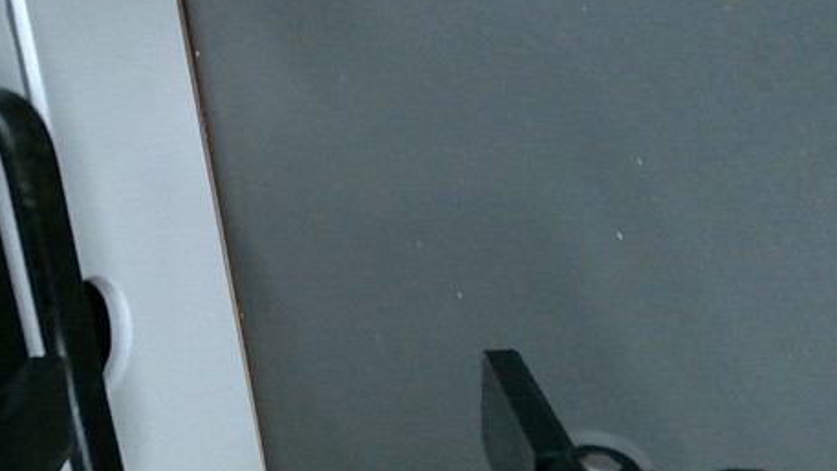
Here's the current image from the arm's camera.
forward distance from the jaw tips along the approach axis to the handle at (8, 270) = 0.04 meters
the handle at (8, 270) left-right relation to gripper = left
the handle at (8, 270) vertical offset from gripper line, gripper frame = up 0.02 meters
